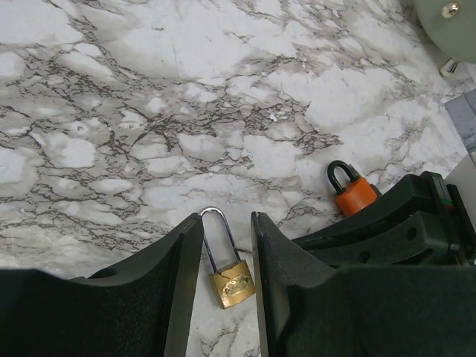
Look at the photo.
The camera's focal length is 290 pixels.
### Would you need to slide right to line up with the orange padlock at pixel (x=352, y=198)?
Yes.

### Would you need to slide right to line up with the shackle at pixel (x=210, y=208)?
No.

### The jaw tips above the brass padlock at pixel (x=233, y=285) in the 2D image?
Yes.

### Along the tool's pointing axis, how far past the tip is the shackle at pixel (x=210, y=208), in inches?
Around 1.9 inches.

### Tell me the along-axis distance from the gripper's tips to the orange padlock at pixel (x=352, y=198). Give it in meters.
Around 0.085 meters.

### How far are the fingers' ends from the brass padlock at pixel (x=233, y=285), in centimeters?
Around 8.3 centimeters.

